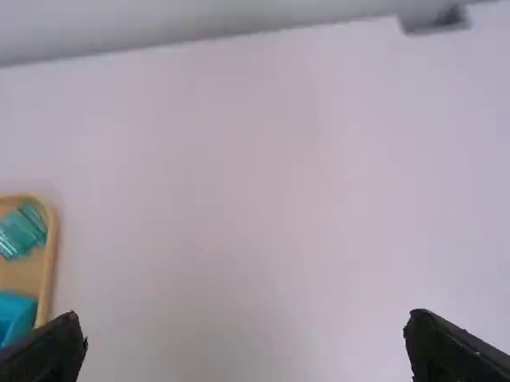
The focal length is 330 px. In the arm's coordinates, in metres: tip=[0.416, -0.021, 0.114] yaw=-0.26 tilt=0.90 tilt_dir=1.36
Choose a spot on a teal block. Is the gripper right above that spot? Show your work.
Teal block: at (0, 323)
Spot straight below the gripper: (260, 350)
Error right in the picture ≈ -0.170 m
Error up in the picture ≈ 0.016 m
Picture right, in the arm's axes = (cos(yaw), sin(yaw)) = (cos(-0.26), sin(-0.26)) = (0.966, -0.257)
Picture up, in the arm's axes = (-sin(yaw), cos(yaw)) = (0.257, 0.966)
Move = error right · picture right + error up · picture up = -0.170 · (0.966, -0.257) + 0.016 · (0.257, 0.966) = (-0.160, 0.059) m
Goal = tip + move = (0.416, -0.021) + (-0.160, 0.059) = (0.256, 0.038) m
Distance to move = √((-0.160)² + 0.059²) = 0.171 m
Lined up (within 0.02 m)? 0.171 ≥ 0.02, so no
